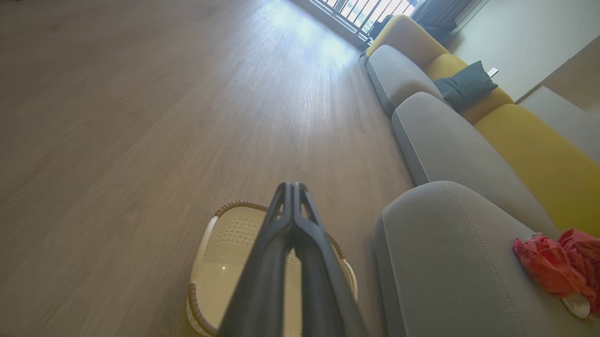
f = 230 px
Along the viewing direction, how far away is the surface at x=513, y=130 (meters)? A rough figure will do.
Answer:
~1.4 meters
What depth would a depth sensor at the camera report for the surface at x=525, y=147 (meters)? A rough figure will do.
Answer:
~1.3 meters
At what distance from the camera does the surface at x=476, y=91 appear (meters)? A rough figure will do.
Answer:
~1.6 meters
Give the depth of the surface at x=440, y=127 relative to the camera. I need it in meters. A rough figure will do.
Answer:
~1.2 meters
